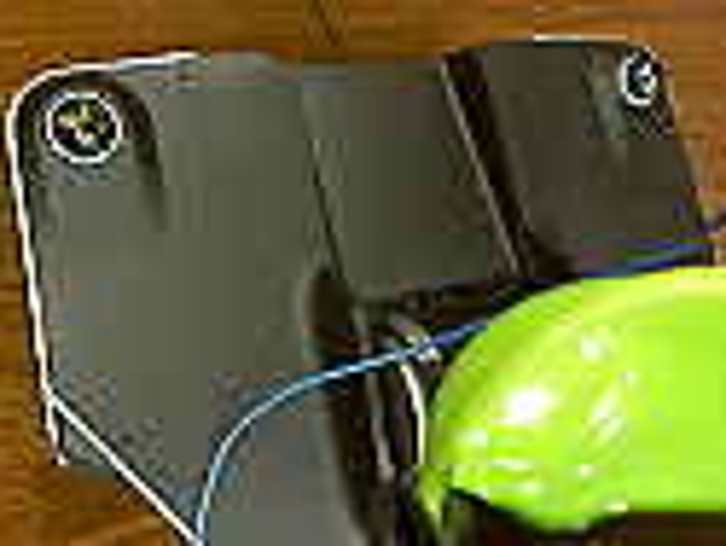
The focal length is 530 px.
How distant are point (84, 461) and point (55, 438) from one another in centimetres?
2.6

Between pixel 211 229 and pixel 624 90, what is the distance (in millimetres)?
448

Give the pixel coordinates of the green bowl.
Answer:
[624, 392]

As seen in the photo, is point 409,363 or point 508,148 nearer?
point 409,363

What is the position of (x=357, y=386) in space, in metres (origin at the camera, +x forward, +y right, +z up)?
(0.382, -0.005, -0.082)

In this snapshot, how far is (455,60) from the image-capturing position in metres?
0.549

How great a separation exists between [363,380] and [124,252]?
7.94 inches

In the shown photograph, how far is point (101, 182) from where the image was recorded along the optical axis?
15.29 inches

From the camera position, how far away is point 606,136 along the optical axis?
56.1 centimetres

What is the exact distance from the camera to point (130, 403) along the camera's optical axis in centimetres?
36.6

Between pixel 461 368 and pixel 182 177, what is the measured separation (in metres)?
0.336

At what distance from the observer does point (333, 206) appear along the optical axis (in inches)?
18.94

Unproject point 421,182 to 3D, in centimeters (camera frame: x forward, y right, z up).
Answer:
(51.6, 5.5, 8.7)

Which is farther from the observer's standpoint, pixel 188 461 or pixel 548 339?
pixel 188 461

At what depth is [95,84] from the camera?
0.394 m

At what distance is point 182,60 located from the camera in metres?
0.423

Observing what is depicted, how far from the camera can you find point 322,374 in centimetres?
39.5

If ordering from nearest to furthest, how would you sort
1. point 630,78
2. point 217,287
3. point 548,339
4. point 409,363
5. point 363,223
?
point 548,339 < point 409,363 < point 217,287 < point 363,223 < point 630,78

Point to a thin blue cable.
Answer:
[316, 380]
